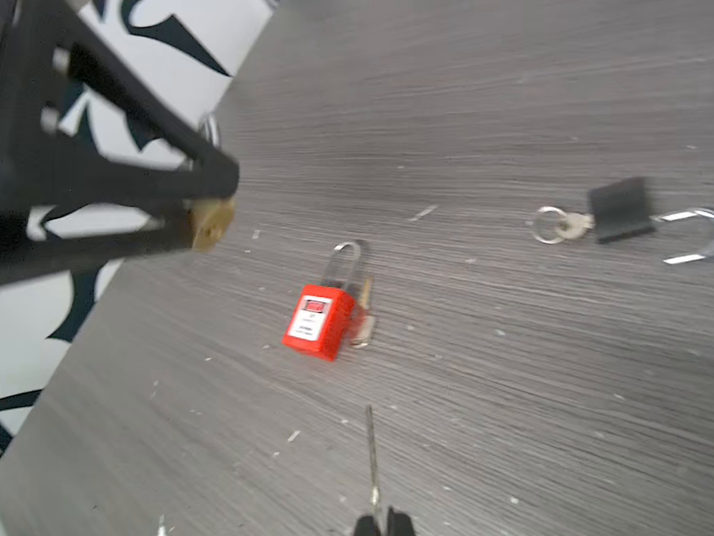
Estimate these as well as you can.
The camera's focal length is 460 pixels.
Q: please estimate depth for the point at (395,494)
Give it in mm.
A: 255 mm.
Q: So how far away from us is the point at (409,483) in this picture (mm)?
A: 254 mm.
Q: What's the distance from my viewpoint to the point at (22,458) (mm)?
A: 520 mm.
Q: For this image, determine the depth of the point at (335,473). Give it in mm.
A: 284 mm.
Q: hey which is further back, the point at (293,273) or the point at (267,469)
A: The point at (293,273).
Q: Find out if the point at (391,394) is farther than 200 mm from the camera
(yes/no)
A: Yes.
